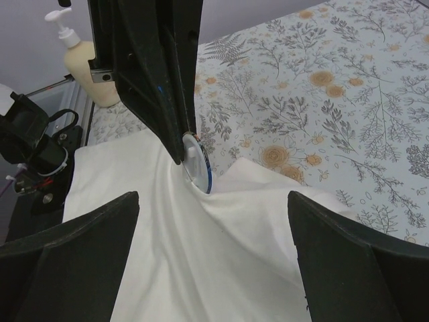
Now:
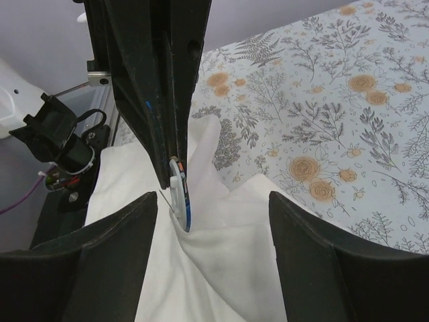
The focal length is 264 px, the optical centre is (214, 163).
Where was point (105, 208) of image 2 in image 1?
[82, 207]
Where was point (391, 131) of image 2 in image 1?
[348, 120]
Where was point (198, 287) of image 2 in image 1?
[183, 272]
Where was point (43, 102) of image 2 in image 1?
[13, 101]
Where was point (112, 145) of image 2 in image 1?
[85, 145]
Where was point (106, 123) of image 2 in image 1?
[78, 124]
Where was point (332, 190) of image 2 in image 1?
[301, 173]
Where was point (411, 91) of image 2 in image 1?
[363, 85]
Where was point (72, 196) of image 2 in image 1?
[46, 197]
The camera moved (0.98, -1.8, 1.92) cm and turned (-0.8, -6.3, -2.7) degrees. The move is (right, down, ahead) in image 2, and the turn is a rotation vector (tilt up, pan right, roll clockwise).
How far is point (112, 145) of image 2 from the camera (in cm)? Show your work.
Match in image 1: (85, 145)
Lens distortion: small
Without the rotation = (85, 145) rotated by (0.8, 6.3, 2.7) degrees = (120, 137)
Parallax in x = 120 - 112 = 8 px, too small to triangulate
Depth ≈ 53.7 cm
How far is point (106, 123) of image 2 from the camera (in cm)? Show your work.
Match in image 1: (78, 124)
Lens distortion: small
Without the rotation = (78, 124) rotated by (0.8, 6.3, 2.7) degrees = (115, 117)
Parallax in x = 115 - 106 = 9 px, too small to triangulate
Depth ≈ 58.1 cm
